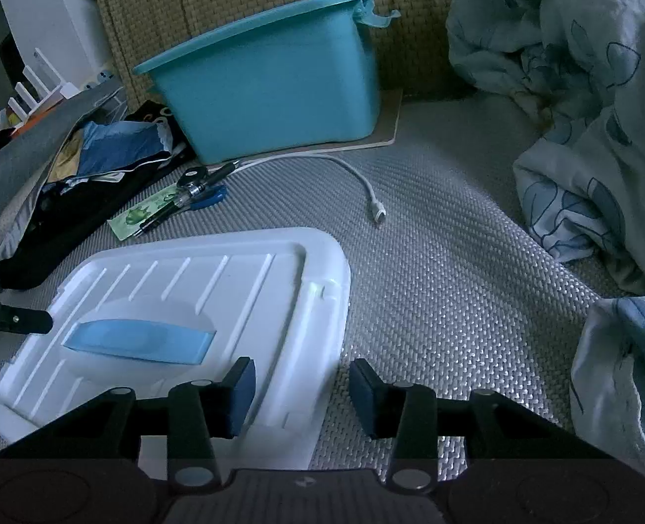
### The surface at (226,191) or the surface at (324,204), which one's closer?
The surface at (324,204)

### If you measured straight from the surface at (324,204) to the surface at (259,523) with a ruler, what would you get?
~26.1 centimeters

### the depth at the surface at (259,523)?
~4.3 centimeters

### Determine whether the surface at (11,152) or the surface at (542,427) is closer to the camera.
The surface at (542,427)

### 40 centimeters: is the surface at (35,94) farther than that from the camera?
Yep

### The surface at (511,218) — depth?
~21.0 centimeters

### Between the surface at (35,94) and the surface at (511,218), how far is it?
~101.5 centimeters

